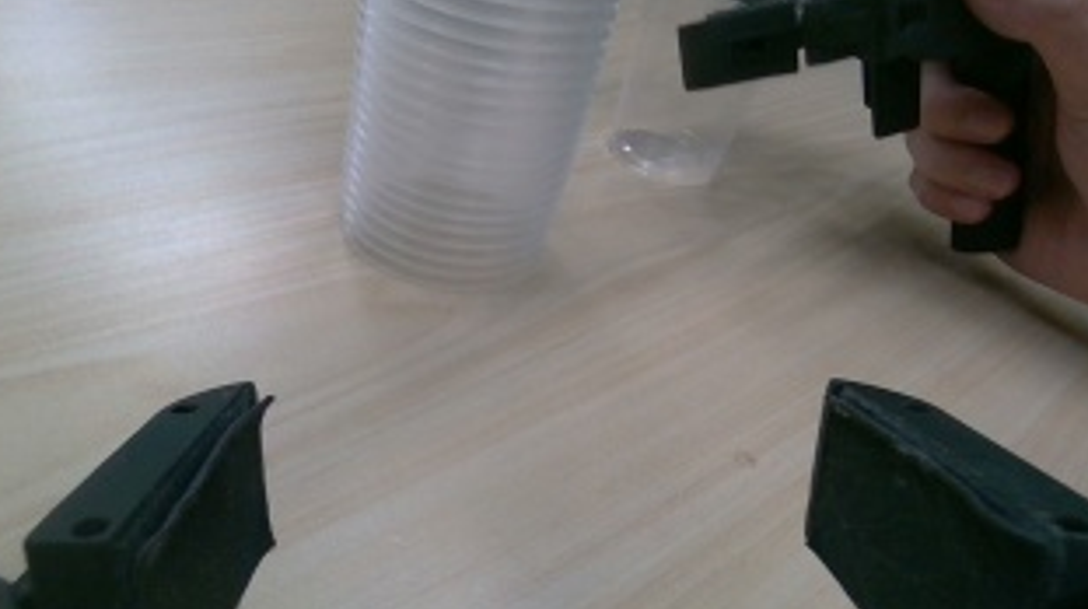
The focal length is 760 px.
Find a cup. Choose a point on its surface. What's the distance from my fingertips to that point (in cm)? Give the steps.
Where the fingertips would meet: at (530, 429), depth: about 11.4 cm
Cup: at (484, 29), depth: about 18.6 cm
Ahead = object depth - fingertip depth = 18.6 - 11.4 = 7.2 cm
Right of the fingertips: about -0.5 cm
Down from the fingertips: about -9.3 cm
Distance = sqrt(ahead^2 + right^2 + down^2) = sqrt(7.2^2 + (-0.5)^2 + (-9.3)^2) = 11.8 cm
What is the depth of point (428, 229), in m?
0.223
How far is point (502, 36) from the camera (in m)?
0.187
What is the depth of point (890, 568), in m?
0.084
